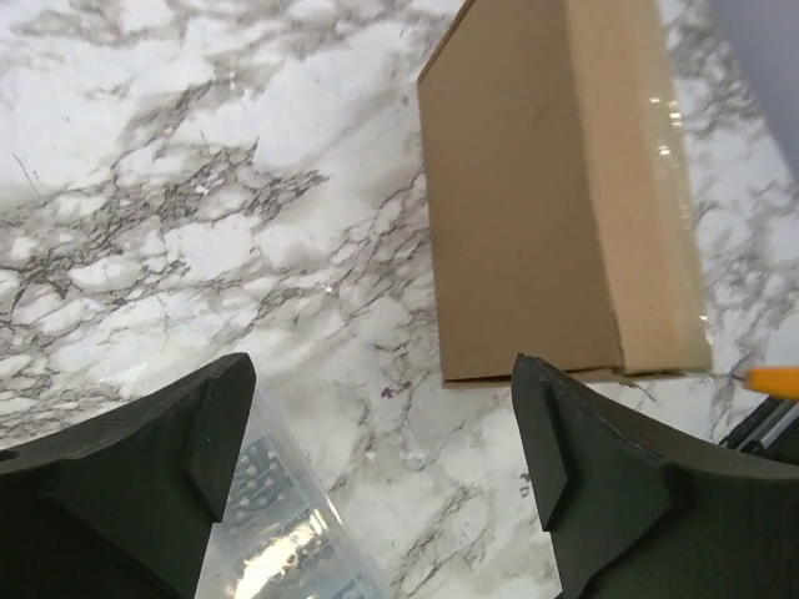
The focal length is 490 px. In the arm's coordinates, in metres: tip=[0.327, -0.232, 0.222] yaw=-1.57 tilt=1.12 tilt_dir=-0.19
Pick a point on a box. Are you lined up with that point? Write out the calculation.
Box: pixel (567, 256)
Where the gripper would land if lowered straight down: (285, 392)
Error right in the image ≈ 0.114 m
Error up in the image ≈ 0.063 m
Image right, in the arm's axes = (cos(yaw), sin(yaw)) = (cos(-1.57), sin(-1.57)) = (0.001, -1.000)
Image up, in the arm's axes = (-sin(yaw), cos(yaw)) = (1.000, 0.001)
Move = error right × image right + error up × image up = 0.114 × (0.001, -1.000) + 0.063 × (1.000, 0.001) = (0.063, -0.114) m
Target = tip + move = (0.327, -0.232) + (0.063, -0.114) = (0.390, -0.346) m
Length of the move = √(0.063² + (-0.114)²) = 0.130 m
Lined up (within 0.02 m)? 0.130 ≥ 0.02, so no
